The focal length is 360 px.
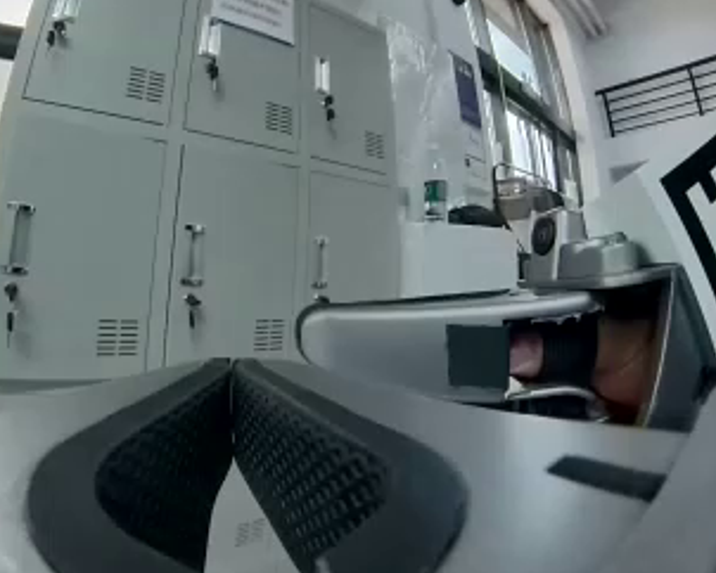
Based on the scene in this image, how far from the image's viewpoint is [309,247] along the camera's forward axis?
758 millimetres

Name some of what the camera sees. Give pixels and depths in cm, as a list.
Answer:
- lockers (183, 209): 55.4 cm

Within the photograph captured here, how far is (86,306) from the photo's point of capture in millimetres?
453

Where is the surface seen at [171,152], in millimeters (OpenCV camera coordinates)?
(-311, -224, 525)

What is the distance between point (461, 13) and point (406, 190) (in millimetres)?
2179

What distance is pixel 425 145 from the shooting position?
3.447 feet

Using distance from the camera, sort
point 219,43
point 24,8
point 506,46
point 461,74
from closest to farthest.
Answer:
point 219,43
point 24,8
point 461,74
point 506,46

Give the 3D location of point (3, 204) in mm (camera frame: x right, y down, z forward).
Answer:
(-497, -89, 339)

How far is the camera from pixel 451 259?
3.310 feet

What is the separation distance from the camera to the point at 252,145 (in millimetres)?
640

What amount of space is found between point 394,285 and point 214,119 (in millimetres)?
603

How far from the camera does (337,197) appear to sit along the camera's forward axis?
0.805m

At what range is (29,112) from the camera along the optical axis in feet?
1.127

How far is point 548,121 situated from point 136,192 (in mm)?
4961

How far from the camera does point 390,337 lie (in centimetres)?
12.8

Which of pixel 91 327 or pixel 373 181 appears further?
pixel 373 181

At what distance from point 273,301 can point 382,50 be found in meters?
0.765

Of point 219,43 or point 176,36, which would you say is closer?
point 176,36
